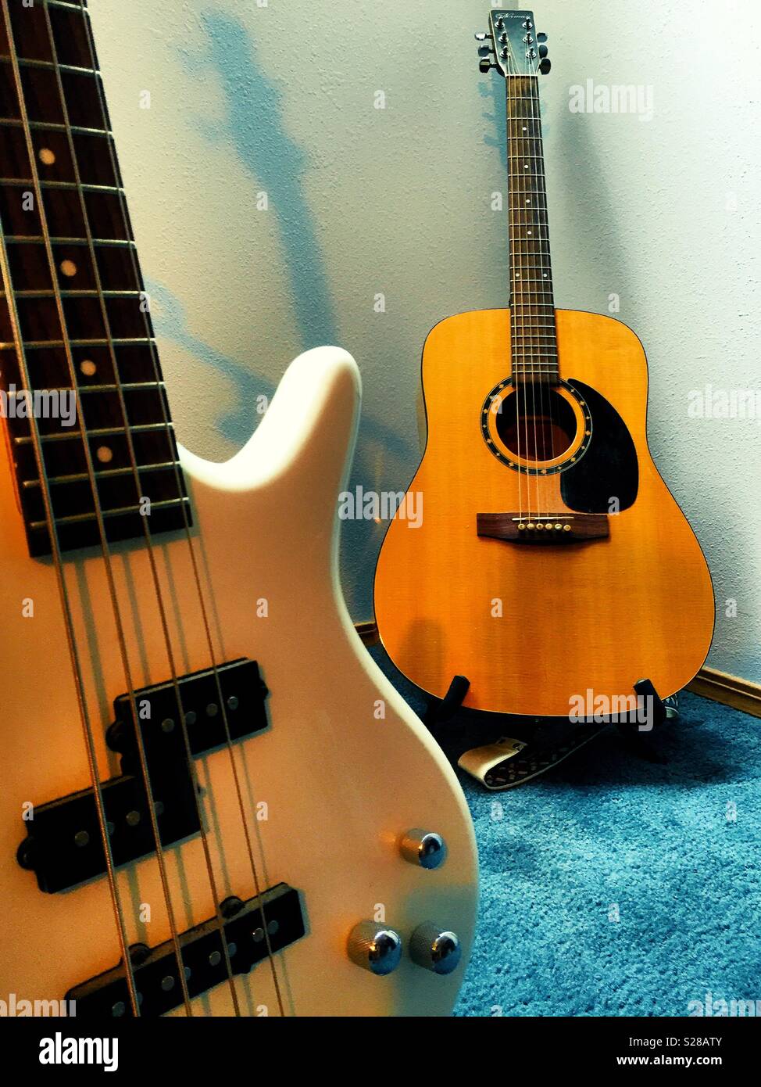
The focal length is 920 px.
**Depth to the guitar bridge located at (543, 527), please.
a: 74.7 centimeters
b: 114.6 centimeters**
b: 114.6 centimeters

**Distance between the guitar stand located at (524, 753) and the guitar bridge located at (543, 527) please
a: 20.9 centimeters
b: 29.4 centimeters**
b: 29.4 centimeters

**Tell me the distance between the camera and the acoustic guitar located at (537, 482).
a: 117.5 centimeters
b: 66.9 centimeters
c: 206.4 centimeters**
a: 117.5 centimeters

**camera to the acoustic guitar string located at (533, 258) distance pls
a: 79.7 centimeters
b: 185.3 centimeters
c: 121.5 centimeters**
c: 121.5 centimeters

